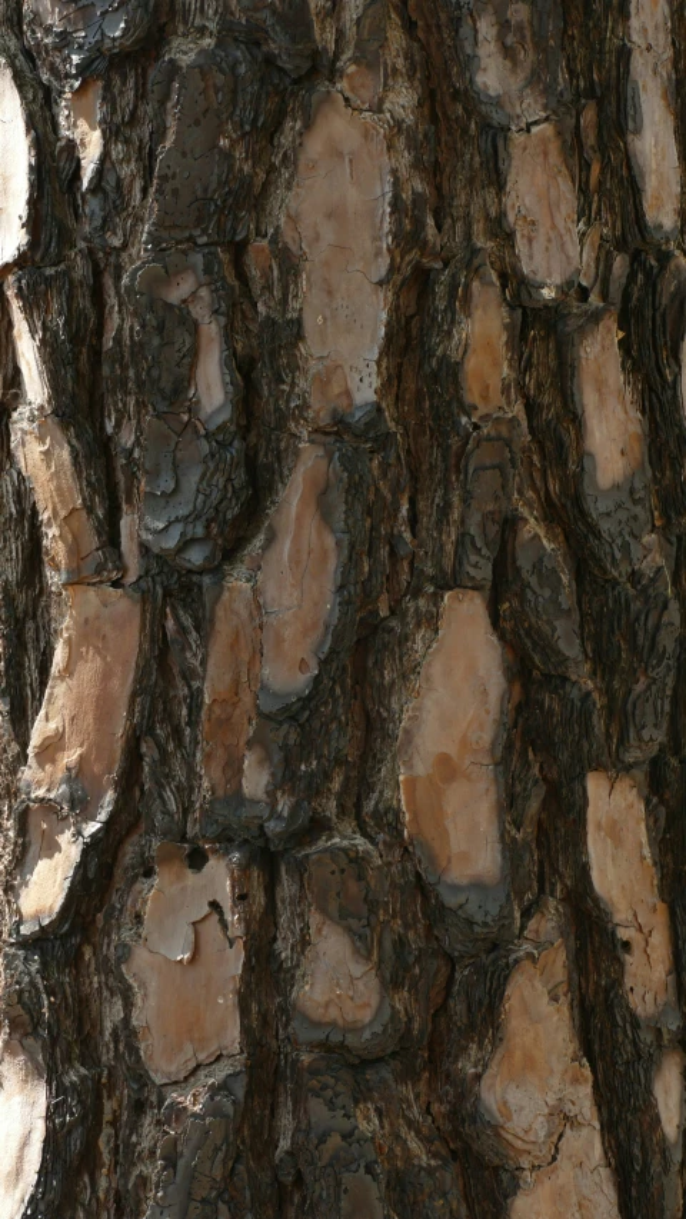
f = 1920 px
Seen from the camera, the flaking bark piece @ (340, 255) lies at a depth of 31 inches.
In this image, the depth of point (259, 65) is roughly 30 inches.
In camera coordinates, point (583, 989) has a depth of 33 inches.
